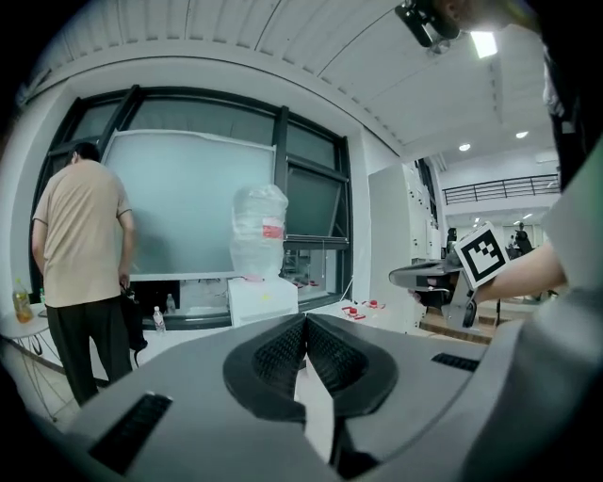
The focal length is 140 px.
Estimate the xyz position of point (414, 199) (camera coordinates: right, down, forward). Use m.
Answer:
(1.100, -0.426, 1.184)

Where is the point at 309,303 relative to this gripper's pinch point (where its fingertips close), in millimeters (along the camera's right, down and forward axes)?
(52, 621, 1357)

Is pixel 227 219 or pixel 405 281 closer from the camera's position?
pixel 405 281

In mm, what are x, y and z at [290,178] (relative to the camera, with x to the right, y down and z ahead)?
(-133, -637, 1355)

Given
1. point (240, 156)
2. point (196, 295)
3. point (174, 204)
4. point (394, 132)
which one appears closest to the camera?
point (174, 204)

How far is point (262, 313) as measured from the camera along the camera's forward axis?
1.831 feet

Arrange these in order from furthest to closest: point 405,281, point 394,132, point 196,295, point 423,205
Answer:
point 394,132
point 423,205
point 196,295
point 405,281

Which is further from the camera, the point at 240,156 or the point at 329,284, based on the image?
the point at 329,284

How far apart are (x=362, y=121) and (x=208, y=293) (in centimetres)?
263.9

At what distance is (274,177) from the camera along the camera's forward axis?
1222 millimetres

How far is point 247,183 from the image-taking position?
1157 millimetres

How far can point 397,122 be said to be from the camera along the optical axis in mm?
1565

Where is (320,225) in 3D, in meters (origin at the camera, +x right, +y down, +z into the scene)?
(0.194, -0.186, 1.615)

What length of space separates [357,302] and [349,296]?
0.466ft

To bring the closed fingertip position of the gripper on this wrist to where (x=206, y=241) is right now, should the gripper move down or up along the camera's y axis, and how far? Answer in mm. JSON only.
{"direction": "up", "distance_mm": 54}

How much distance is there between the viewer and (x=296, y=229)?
140.0 cm

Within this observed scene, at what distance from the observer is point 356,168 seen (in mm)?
1588

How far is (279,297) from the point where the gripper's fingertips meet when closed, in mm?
545

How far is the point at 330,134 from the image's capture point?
5.447 feet

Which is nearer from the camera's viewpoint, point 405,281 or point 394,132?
point 405,281

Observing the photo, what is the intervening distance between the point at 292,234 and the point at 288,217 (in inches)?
6.99

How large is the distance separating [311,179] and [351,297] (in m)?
1.467

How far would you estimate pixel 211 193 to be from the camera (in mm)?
1004

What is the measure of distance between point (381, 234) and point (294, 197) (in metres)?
0.960

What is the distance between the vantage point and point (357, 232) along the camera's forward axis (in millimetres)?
1596

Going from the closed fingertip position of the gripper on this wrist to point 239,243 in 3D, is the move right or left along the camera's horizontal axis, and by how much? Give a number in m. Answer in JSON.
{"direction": "left", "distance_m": 0.288}

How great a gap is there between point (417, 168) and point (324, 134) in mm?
2726
